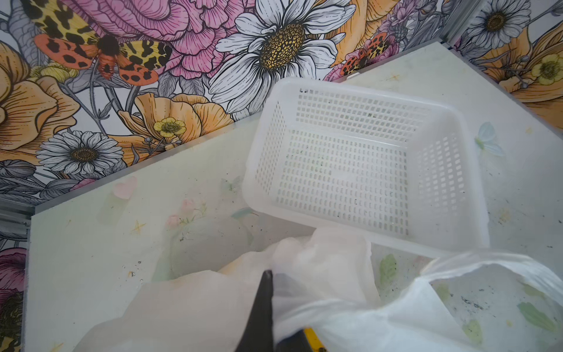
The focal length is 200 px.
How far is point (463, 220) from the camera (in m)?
0.292
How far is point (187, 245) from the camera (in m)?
0.378
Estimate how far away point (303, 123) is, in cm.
45.9
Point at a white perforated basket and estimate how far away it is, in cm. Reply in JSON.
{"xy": [362, 160], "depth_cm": 43.2}
